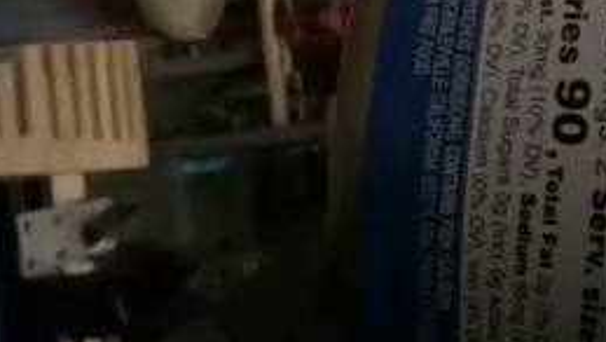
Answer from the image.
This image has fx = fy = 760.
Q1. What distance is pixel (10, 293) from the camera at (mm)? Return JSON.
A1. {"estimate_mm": 653}

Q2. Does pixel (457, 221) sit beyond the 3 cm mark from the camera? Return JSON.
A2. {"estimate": true}

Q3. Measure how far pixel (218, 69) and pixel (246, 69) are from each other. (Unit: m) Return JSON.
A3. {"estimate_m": 0.114}

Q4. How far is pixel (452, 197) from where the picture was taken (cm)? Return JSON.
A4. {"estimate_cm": 7.8}

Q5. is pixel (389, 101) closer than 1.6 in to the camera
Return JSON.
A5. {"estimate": false}

